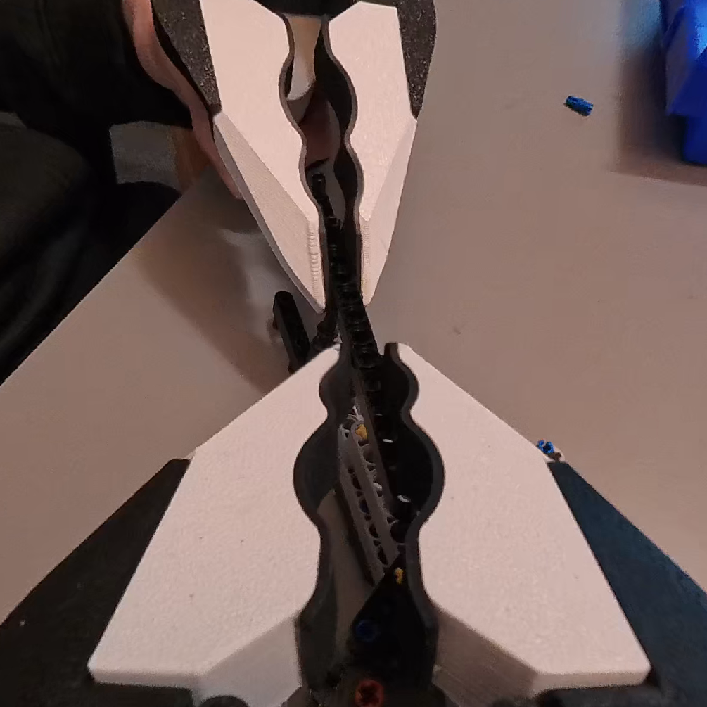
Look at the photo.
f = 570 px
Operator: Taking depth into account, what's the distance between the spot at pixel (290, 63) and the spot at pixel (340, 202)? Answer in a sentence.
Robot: The spot at pixel (290, 63) and the spot at pixel (340, 202) sit about 82 mm from each other.
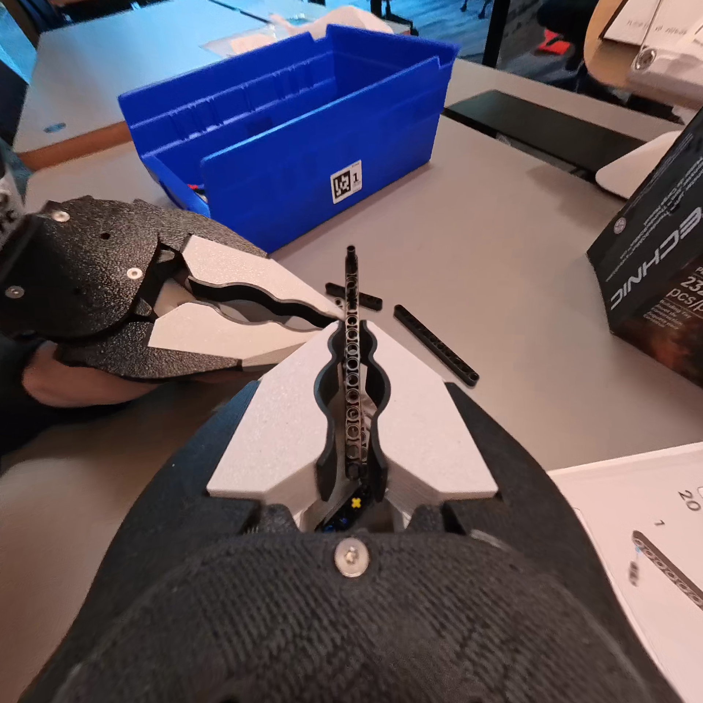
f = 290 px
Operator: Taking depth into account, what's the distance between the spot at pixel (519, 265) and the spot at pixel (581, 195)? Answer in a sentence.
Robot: The spot at pixel (519, 265) and the spot at pixel (581, 195) sit about 132 mm from each other.
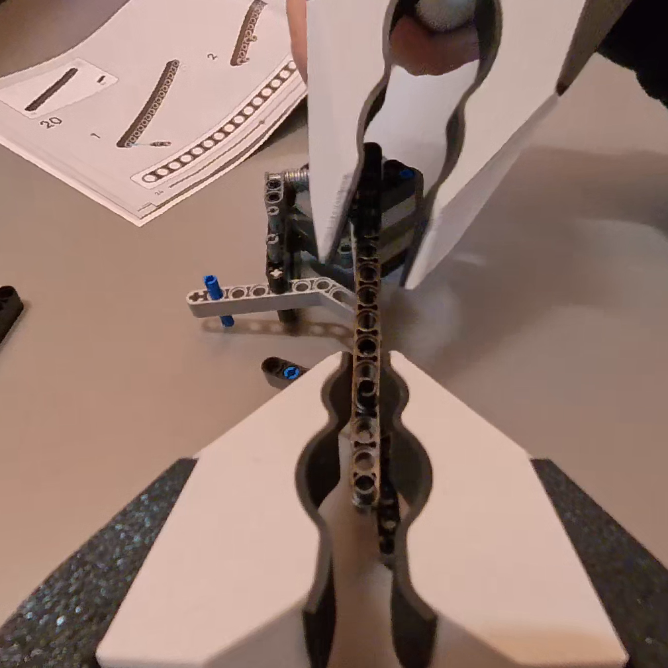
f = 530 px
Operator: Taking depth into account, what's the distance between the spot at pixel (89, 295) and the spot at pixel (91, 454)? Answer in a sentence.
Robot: The spot at pixel (89, 295) and the spot at pixel (91, 454) sit about 73 mm from each other.
